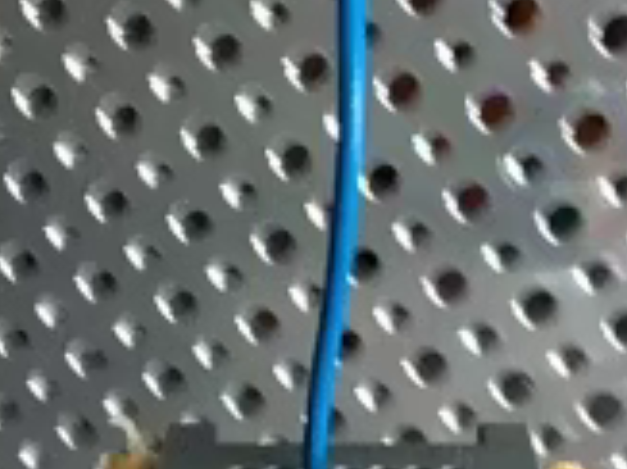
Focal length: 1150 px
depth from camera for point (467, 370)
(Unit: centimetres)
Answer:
That's 25.9 centimetres.
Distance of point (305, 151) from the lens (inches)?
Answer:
I'd estimate 10.1 inches.
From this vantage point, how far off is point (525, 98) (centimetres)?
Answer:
Roughly 24.2 centimetres from the viewpoint.
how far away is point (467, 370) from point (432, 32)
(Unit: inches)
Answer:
Roughly 2.9 inches in a straight line.
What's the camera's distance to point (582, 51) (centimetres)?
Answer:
About 23.8 centimetres from the camera.
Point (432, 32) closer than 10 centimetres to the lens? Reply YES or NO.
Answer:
NO
